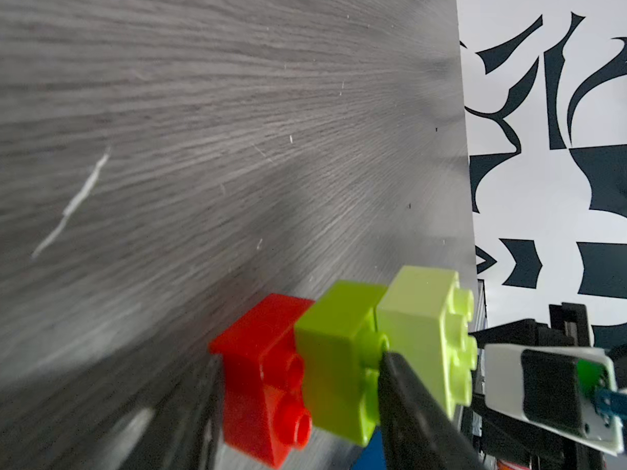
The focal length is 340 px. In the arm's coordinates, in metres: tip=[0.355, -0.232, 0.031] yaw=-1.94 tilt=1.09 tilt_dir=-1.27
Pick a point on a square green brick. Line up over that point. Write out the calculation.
Square green brick: pixel (342, 345)
Where the gripper would land: (287, 379)
Offset right in the picture ≈ 0.000 m
Offset up in the picture ≈ 0.012 m
Picture right, in the arm's axes = (cos(yaw), sin(yaw)) = (cos(-1.94), sin(-1.94)) = (-0.361, -0.933)
Picture up, in the arm's axes = (-sin(yaw), cos(yaw)) = (0.933, -0.361)
Move = offset right * picture right + offset up * picture up = 0.000 * (-0.361, -0.933) + 0.012 * (0.933, -0.361) = (0.011, -0.004) m
New position = tip + move = (0.355, -0.232) + (0.011, -0.004) = (0.366, -0.236) m
Length of the move = sqrt(0.011^2 + (-0.004)^2) = 0.012 m
Lined up before the move (within 0.02 m)? 0.012 < 0.02, so yes
